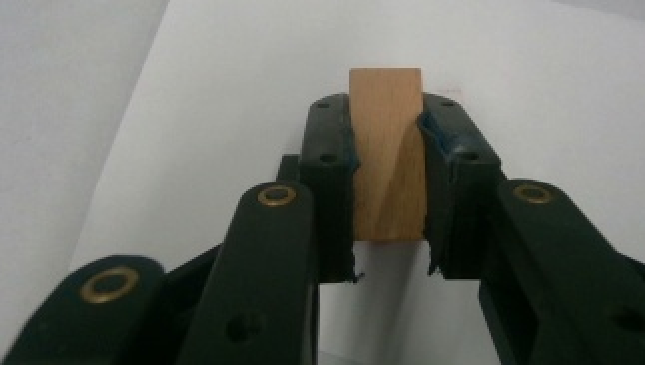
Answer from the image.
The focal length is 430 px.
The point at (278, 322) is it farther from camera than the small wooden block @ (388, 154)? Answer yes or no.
no
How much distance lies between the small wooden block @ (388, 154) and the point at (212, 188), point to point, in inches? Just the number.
1.8
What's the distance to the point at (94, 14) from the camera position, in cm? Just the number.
11.8
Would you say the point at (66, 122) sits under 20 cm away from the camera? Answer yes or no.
yes
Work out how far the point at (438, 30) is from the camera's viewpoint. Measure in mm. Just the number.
112
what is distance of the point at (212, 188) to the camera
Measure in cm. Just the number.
11.0
